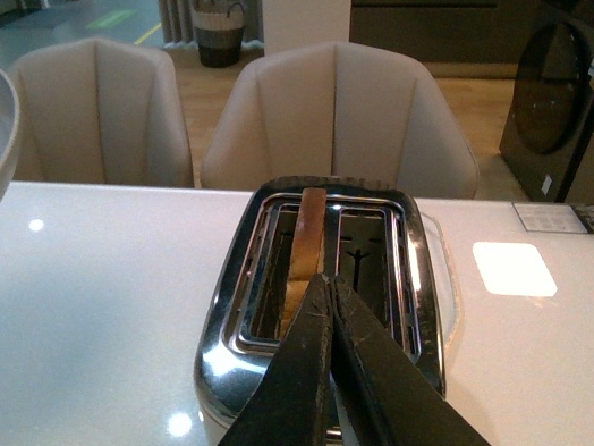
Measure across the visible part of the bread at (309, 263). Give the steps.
Physical size ≈ 2.1 cm
Endpoints: (290, 261), (321, 265)
Apparent size = √((321 - 290)² + (265 - 261)²) = 31 px
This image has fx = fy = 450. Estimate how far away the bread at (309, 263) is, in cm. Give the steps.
Distance from the camera = focal length · physical size / apparent size = 450 · 2.1 / 31 = 30.5 cm
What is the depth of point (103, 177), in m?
0.997
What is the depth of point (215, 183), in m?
0.801
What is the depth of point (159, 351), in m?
0.499
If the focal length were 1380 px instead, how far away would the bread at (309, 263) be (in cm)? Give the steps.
Distance from the camera = focal length · physical size / apparent size = 1380 · 2.1 / 31 = 93.5 cm
